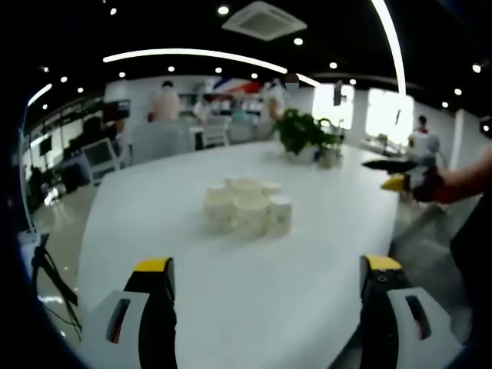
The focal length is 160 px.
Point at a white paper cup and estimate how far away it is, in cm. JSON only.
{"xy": [280, 204], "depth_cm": 33.3}
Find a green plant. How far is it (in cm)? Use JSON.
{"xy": [301, 131], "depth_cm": 76.8}
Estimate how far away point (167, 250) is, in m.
0.29
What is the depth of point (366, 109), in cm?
396.5
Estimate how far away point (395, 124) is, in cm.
212.9
